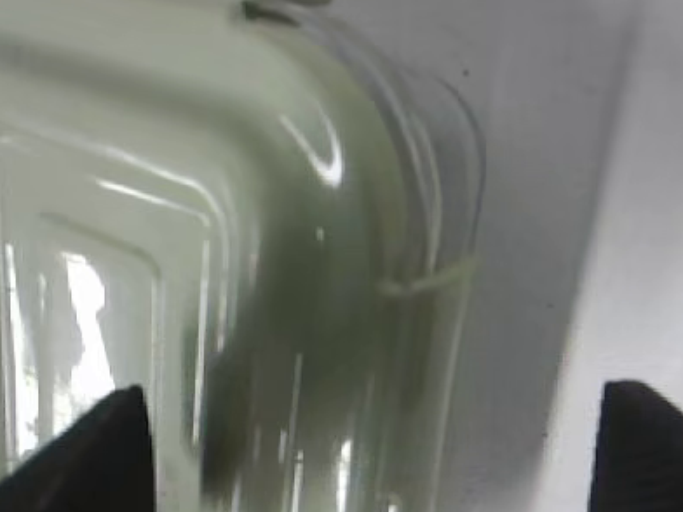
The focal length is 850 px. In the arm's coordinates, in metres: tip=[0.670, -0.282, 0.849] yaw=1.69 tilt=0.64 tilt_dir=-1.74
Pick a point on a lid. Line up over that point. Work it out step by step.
Lid: at (150, 316)
Spot straight below the gripper: (370, 443)
Error right in the picture: about -0.035 m
Error up in the picture: about 0.015 m
Picture right, in the arm's axes = (cos(yaw), sin(yaw)) = (cos(1.69), sin(1.69)) = (-0.119, 0.993)
Picture up, in the arm's axes = (-sin(yaw), cos(yaw)) = (-0.993, -0.119)
Move = error right * picture right + error up * picture up = -0.035 * (-0.119, 0.993) + 0.015 * (-0.993, -0.119) = (-0.011, -0.037) m
Goal = tip + move = (0.670, -0.282) + (-0.011, -0.037) = (0.659, -0.319) m
Distance to move = sqrt((-0.011)^2 + (-0.037)^2) = 0.039 m
Lined up before the move (within 0.02 m)? 0.039 >= 0.02, so no
